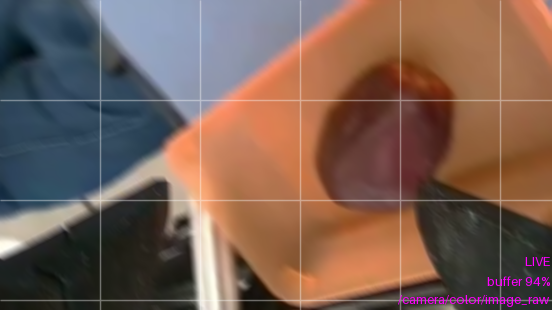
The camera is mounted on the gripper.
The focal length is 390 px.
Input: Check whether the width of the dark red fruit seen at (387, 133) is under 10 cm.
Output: yes
